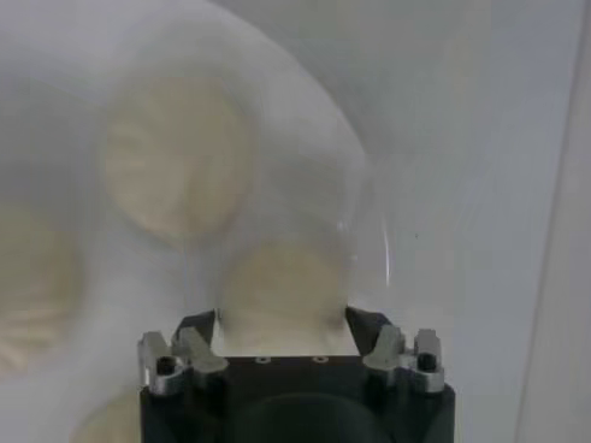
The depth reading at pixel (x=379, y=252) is twelve inches.
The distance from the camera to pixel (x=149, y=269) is nine inches.
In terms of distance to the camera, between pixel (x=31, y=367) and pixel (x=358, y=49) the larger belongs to pixel (x=358, y=49).
